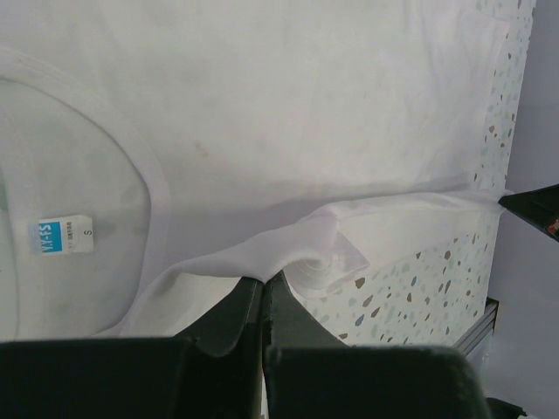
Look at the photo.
1. Distance from camera to point (178,195): does it exceed 110 millimeters?
A. Yes
B. No
A.
2. From the camera, how far is point (288,326)?
A. 80 millimeters
B. 117 millimeters
C. 37 millimeters
D. 54 millimeters
A.
3. What's the depth of point (375,307) in this frame?
A. 221 millimeters
B. 629 millimeters
C. 444 millimeters
D. 313 millimeters
C.
4. Which one's further back, point (533,39) or point (210,210)?
A. point (533,39)
B. point (210,210)
A.
5. I want the one farther from the camera, point (369,153) or point (282,30).
A. point (369,153)
B. point (282,30)
A.
